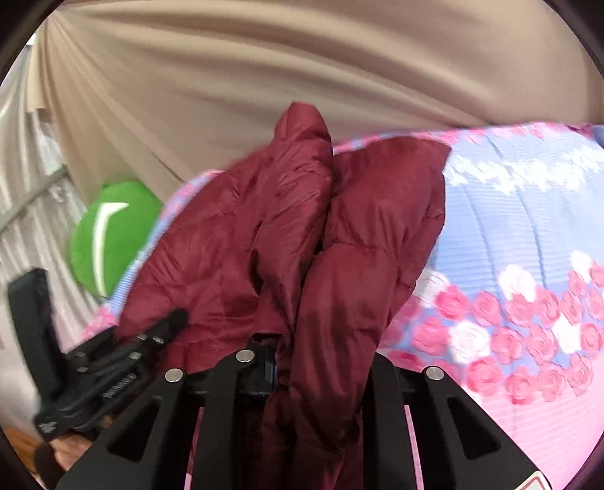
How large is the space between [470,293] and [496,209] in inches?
4.27

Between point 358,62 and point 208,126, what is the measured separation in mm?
269

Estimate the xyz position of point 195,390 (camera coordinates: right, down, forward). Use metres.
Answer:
(-0.038, 0.049, 0.066)

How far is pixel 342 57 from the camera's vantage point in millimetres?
229

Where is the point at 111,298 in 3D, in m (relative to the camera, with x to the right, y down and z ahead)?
(-0.432, 0.105, 0.388)

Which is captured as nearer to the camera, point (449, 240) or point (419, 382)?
point (419, 382)

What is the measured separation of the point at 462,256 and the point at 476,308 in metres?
0.055

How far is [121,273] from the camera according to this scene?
0.401 m

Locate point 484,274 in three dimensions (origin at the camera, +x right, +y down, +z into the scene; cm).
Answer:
(16.5, 2.0, 16.4)

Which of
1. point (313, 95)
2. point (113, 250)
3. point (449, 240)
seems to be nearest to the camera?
point (449, 240)

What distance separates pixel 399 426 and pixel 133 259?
54.2cm

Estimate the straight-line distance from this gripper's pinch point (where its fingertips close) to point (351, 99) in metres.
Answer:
0.312

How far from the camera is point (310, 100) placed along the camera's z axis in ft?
0.962

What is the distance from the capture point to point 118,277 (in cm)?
39.8

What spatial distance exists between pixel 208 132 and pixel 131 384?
39.6cm

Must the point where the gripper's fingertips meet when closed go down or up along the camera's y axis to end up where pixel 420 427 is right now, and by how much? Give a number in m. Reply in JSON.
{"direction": "down", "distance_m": 0.023}

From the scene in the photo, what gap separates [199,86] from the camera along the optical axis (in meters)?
0.278

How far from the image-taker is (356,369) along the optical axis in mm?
72

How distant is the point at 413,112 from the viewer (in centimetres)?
28.3

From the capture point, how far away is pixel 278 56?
9.30 inches

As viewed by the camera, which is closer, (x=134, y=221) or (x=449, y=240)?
(x=449, y=240)

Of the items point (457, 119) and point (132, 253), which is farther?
point (132, 253)

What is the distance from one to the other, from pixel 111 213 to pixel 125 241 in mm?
76

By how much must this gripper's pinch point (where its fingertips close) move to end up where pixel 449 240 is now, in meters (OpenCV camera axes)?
(0.146, -0.048, 0.071)

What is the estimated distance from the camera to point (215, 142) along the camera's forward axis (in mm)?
369

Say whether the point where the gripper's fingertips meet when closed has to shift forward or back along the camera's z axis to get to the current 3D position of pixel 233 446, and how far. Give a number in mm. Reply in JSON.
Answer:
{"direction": "back", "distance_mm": 89}

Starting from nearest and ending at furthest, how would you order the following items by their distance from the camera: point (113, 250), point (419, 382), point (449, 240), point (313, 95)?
point (419, 382) < point (449, 240) < point (313, 95) < point (113, 250)
